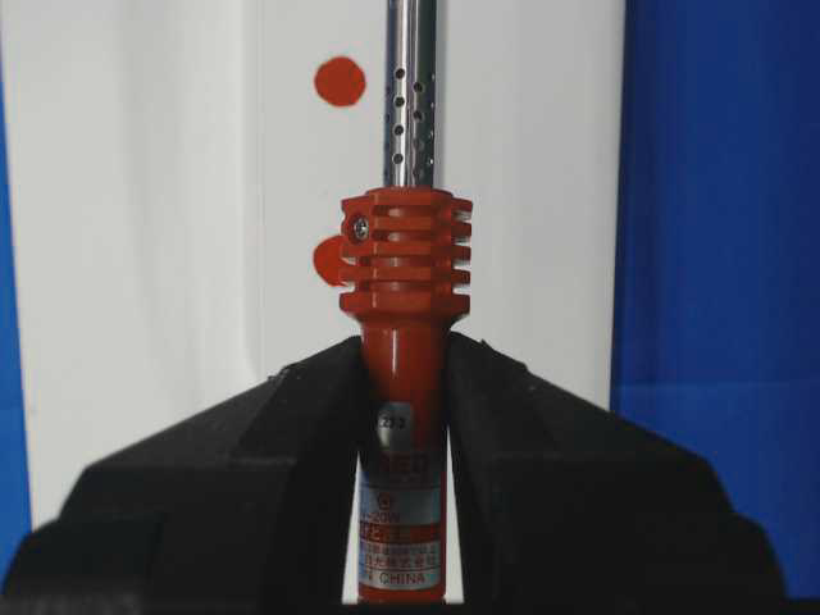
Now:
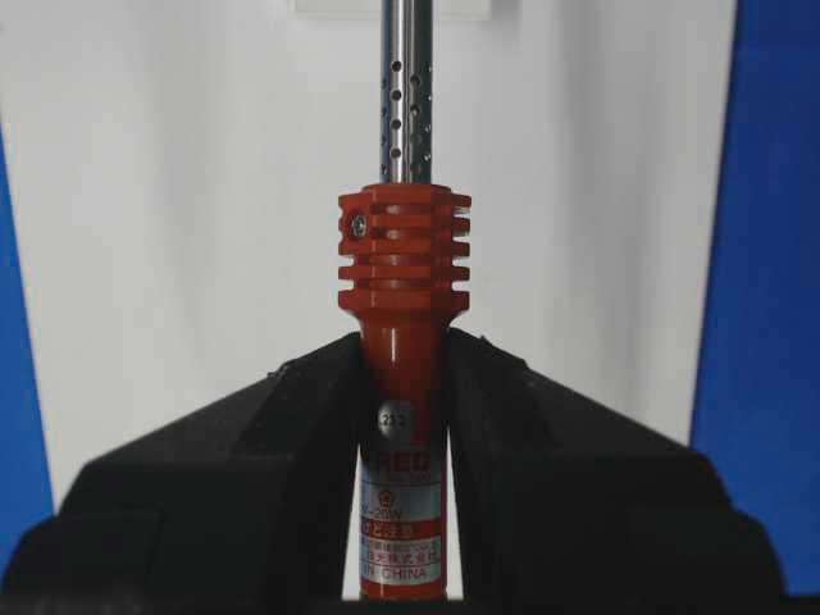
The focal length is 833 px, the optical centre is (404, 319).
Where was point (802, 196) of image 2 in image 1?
hidden
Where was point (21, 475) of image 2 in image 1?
out of view
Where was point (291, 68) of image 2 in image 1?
hidden
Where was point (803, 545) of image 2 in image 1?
out of view
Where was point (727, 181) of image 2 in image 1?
hidden
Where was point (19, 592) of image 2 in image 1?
on the gripper
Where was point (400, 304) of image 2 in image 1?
moved
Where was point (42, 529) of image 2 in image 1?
on the gripper
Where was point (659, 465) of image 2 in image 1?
on the gripper
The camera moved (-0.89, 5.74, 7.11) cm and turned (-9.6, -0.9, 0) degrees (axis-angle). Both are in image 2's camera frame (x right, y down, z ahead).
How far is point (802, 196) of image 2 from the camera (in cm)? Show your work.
Match in image 1: hidden, so can't triangulate
Estimated depth ≈ 29.7 cm
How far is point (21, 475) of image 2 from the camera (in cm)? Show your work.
Match in image 1: out of view, so can't triangulate
Estimated depth ≈ 29.2 cm
